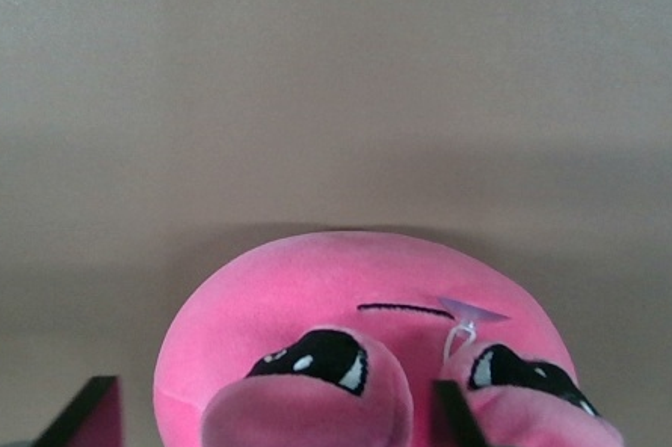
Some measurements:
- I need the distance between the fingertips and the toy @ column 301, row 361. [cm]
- 1.4cm
